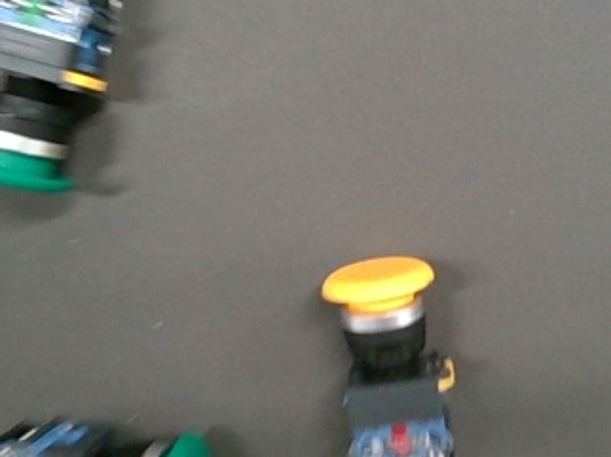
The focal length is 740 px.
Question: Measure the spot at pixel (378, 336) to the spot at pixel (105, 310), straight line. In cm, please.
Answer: 11.1 cm

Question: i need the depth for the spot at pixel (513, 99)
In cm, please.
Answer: 26.4 cm

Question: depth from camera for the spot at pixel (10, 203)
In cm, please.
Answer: 29.0 cm

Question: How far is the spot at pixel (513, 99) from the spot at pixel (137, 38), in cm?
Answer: 14.0 cm

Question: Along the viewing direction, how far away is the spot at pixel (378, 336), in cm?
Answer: 25.1 cm

